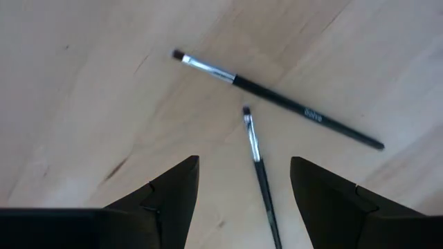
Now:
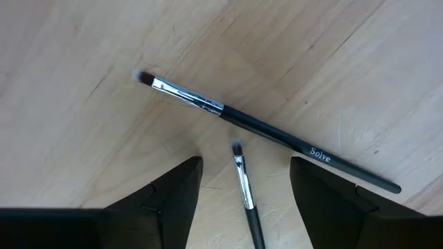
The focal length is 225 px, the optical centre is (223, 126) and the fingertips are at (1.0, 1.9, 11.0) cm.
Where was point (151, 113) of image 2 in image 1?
[182, 82]
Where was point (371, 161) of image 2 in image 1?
[357, 122]
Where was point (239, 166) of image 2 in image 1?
[248, 125]
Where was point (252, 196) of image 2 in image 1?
[259, 150]
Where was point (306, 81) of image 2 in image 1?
[300, 55]
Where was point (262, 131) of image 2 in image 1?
[266, 96]
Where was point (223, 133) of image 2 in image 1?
[236, 97]
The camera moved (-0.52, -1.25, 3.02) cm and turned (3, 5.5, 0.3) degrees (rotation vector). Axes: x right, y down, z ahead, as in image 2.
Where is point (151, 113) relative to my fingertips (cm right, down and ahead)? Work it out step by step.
Match in image 1: (182, 82)
Lens distortion: small
Without the rotation = (182, 82) rotated by (-3, -5.5, -0.3) degrees = (159, 94)
Disparity in y = 94 - 113 = -19 px
Pixels from centre = 94 - 126 = -32 px
Depth = (focal length · move down - pixels from centre · move ahead) / disparity = (225 · (-1.25) - (-32) · 3.02) / (-19) = (-281.25 - (-96.64)) / (-19) = -184.61 / (-19) = 9.7 cm
Right of the camera = (x - centre x) · depth / focal length = (151 - 223) · 9.7 / 225 = -3.1 cm
Down from the camera = (y - centre y) · depth / focal length = (113 - 126) · 9.7 / 225 = -0.6 cm
From the fingertips = (right, down, depth) - fingertips = (-3.1, -0.6, 9.7) - (1.0, 1.9, 11.0) = (-4.1, -2.5, -1.3) cm
Is that point where the fingertips would close? no
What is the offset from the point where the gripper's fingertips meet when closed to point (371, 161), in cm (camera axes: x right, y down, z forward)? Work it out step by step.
Match in image 1: (357, 122)
Lens distortion: small
Without the rotation = (357, 122) rotated by (-3, -5.5, -0.3) degrees = (329, 133)
Disparity in x = 329 - 371 = -42 px
Pixels from centre = 329 - 223 = 106 px
Depth = (focal length · move right - pixels from centre · move ahead) / disparity = (225 · (-0.52) - 106 · 3.02) / (-42) = (-117 - 320.12) / (-42) = -437.12 / (-42) = 10.4 cm
Right of the camera = (x - centre x) · depth / focal length = (371 - 223) · 10.4 / 225 = 6.8 cm
Down from the camera = (y - centre y) · depth / focal length = (161 - 126) · 10.4 / 225 = 1.6 cm
From the fingertips = (right, down, depth) - fingertips = (6.8, 1.6, 10.4) - (1.0, 1.9, 11.0) = (5.8, -0.3, -0.6) cm
Is that point where the fingertips would close? no
